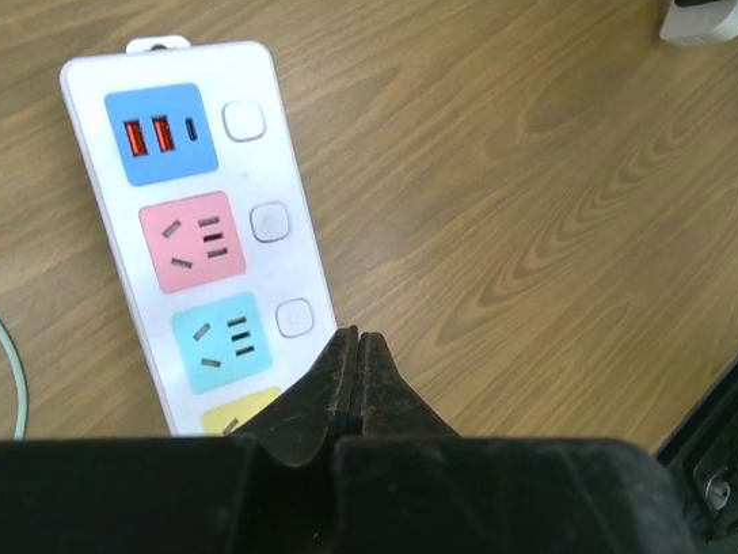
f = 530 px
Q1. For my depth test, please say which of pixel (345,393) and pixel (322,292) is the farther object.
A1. pixel (322,292)

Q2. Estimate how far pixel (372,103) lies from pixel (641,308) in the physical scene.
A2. 23.8 centimetres

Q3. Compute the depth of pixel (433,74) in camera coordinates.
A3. 28.4 centimetres

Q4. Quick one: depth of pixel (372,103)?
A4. 26.9 centimetres

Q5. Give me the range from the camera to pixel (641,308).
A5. 36.5 centimetres

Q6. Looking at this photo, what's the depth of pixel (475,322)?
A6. 30.4 centimetres

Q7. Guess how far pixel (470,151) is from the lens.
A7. 29.6 centimetres

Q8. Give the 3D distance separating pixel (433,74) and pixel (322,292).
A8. 13.8 centimetres

